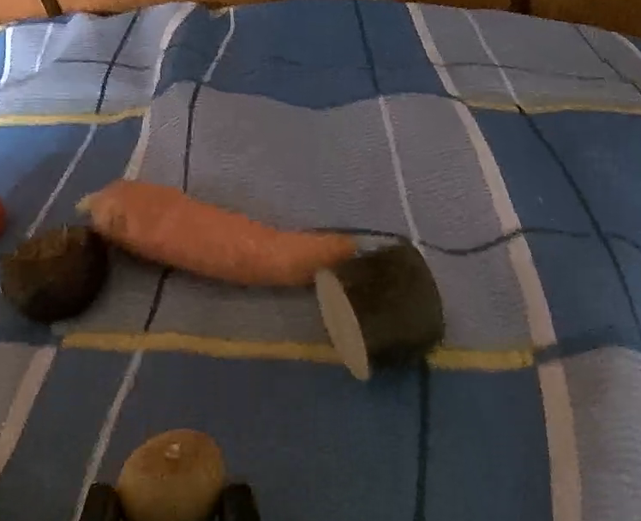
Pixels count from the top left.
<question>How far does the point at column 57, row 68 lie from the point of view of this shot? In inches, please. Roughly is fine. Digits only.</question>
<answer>12</answer>
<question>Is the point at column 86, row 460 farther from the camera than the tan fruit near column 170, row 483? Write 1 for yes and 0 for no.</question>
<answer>1</answer>
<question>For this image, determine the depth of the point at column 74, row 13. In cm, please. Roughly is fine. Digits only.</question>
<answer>39</answer>
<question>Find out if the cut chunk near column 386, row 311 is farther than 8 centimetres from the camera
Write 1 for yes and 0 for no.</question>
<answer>1</answer>
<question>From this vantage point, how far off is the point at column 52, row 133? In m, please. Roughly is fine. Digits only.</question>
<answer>0.27</answer>
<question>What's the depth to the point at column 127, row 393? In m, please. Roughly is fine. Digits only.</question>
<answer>0.15</answer>
